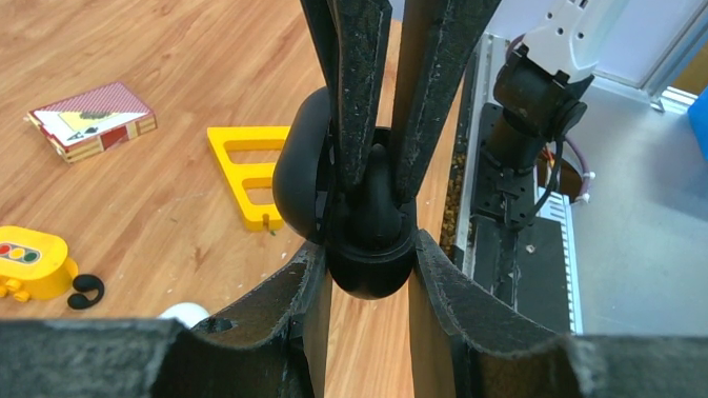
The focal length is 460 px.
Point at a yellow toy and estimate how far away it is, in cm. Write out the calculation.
Pixel: (19, 259)
Edges: (14, 298), (30, 229)
Apparent span = √((30 − 14)² + (298 − 229)²) = 71 px
Physical span ≈ 5.0 cm
Distance from the camera = focal length × physical span / apparent span = 460 × 5.0 / 71 = 32.4 cm
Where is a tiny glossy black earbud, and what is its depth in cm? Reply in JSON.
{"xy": [87, 282], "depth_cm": 34.1}
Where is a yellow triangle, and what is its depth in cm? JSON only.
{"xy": [229, 138], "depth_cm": 46.5}
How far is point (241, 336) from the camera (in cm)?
6.6
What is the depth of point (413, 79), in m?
0.101
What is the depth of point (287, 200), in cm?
11.0
